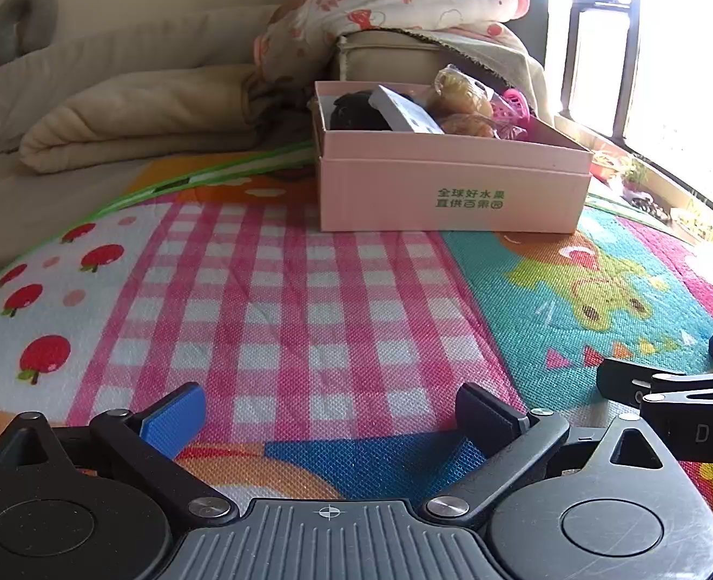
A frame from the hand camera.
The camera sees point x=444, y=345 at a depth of 18 centimeters.
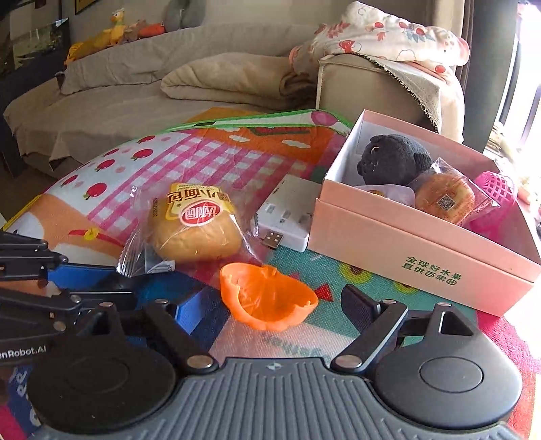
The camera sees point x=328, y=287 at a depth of 18 centimeters.
